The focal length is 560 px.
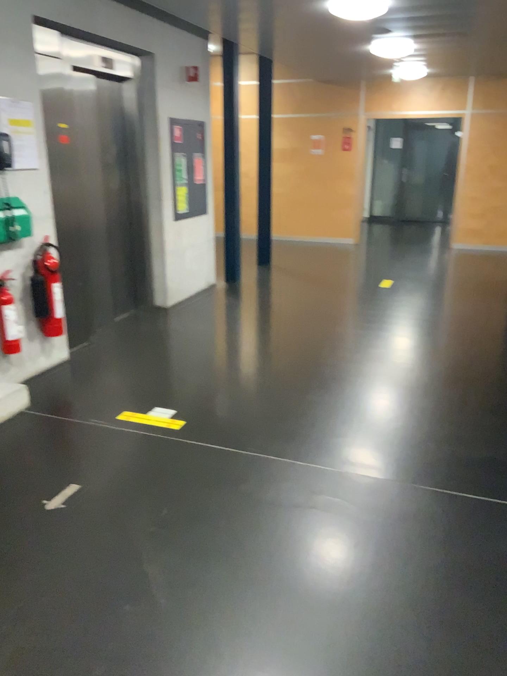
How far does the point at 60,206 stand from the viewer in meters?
4.20

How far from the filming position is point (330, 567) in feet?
6.88

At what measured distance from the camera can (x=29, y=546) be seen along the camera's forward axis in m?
2.21

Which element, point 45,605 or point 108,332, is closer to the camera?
point 45,605

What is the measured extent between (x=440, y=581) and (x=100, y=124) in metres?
4.20

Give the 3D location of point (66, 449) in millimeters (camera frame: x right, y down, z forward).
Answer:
(-973, 617, 2938)

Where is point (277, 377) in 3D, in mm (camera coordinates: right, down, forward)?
(171, 324, 3877)

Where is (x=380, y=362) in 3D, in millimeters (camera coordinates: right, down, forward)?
(942, 230, 4148)

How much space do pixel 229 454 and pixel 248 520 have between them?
567 millimetres

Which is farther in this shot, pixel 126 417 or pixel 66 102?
pixel 66 102

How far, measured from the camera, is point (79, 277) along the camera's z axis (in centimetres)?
452

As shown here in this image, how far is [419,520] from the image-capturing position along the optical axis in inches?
93.6

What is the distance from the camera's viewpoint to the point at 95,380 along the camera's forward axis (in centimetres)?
378

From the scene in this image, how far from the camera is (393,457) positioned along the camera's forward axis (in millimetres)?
2869

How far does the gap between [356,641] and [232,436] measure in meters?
1.45

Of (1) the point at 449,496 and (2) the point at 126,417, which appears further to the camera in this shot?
(2) the point at 126,417

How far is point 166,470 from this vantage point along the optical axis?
9.02 feet

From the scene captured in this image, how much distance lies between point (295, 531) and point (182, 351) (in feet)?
7.54

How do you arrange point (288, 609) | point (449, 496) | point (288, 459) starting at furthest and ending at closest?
point (288, 459), point (449, 496), point (288, 609)

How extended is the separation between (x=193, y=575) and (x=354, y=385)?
6.44ft

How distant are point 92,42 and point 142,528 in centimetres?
349

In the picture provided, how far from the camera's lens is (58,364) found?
3.99 m

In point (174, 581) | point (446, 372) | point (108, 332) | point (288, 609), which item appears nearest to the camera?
point (288, 609)
